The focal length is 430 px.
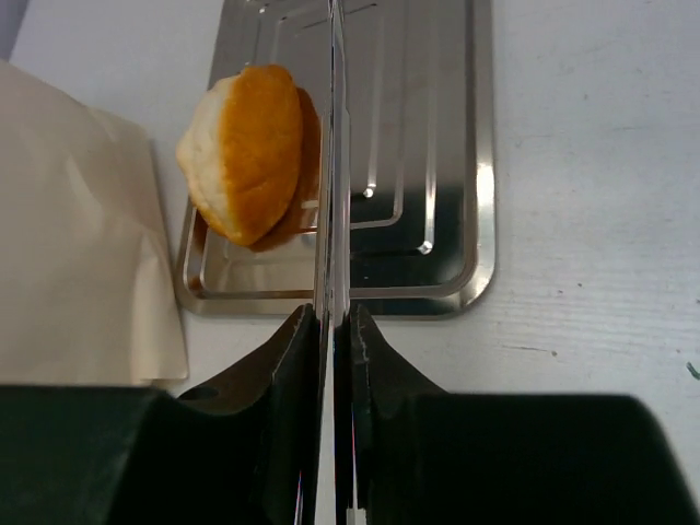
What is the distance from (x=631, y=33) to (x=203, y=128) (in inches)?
11.20

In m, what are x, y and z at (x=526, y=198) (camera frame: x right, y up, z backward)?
(0.107, 0.043, -0.259)

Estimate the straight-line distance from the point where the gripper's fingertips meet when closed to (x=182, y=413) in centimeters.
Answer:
11.0

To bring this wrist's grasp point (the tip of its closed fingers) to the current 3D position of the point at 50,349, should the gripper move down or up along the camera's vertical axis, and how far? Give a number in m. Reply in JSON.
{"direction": "down", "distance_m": 0.032}

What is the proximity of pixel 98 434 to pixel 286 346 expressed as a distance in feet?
0.244

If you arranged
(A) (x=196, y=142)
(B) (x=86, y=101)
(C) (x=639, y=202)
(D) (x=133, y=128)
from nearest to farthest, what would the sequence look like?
(C) (x=639, y=202), (A) (x=196, y=142), (D) (x=133, y=128), (B) (x=86, y=101)

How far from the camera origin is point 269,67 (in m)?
0.335

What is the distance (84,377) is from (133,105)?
1.043 ft

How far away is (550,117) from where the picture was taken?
0.868ft

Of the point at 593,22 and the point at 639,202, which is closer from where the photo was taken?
the point at 639,202

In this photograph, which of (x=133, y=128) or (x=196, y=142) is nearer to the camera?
(x=196, y=142)

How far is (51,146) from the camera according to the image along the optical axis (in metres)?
0.284

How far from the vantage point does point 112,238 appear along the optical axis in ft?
1.008

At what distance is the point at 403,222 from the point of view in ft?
0.947

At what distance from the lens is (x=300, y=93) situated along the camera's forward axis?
357 millimetres

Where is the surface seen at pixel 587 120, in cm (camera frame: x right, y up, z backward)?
(14.3, 8.9, -25.5)

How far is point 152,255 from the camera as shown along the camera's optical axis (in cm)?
33.4

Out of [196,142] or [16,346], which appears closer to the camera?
[16,346]

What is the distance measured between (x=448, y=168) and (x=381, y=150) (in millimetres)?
54

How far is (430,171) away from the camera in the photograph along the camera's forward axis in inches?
11.36

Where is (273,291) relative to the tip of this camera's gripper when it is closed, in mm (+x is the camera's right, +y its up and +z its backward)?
(-51, 0, -170)

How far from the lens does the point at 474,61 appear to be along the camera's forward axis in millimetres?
294

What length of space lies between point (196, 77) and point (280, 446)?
0.442 m

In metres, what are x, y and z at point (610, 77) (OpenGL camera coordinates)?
(0.157, 0.116, -0.255)

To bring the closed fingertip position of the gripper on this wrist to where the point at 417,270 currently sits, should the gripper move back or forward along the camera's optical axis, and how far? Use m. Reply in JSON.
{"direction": "forward", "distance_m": 0.126}

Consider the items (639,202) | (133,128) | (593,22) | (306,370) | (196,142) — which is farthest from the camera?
(133,128)

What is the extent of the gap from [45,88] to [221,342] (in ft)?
0.731
